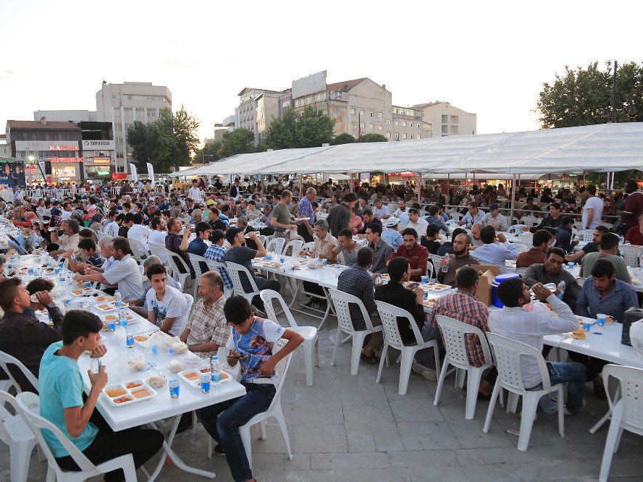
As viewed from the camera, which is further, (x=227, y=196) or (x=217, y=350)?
(x=227, y=196)

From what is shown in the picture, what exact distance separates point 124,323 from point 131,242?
206 inches

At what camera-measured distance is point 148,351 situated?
372 centimetres

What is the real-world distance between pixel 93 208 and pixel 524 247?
12248mm

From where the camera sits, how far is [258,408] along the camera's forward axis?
3.23 metres

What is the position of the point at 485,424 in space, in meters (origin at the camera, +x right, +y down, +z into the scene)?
(1.32, 1.48, 3.84)

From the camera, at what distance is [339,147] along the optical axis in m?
19.3

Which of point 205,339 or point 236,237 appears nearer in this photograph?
point 205,339

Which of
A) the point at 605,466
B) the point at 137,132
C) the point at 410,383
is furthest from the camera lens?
the point at 137,132

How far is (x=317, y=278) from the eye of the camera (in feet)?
20.2

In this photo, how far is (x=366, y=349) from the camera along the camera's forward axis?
5.20m

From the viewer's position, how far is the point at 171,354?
3.63 meters

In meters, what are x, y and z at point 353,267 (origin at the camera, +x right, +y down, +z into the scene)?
(0.35, 0.29, 5.10)

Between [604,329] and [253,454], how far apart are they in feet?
10.2

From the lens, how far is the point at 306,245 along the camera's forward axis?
8.48 metres

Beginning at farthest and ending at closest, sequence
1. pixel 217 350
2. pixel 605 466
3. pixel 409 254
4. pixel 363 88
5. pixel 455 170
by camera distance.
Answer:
pixel 363 88, pixel 455 170, pixel 409 254, pixel 217 350, pixel 605 466

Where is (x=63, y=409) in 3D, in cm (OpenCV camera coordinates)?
(-143, 94, 256)

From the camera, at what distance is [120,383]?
3058 mm

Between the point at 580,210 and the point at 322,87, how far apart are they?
52.1m

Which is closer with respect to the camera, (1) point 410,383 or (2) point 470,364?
(2) point 470,364

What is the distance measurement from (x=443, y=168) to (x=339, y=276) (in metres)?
7.85

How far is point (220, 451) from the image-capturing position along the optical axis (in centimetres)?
352

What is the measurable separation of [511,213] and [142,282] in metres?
9.29
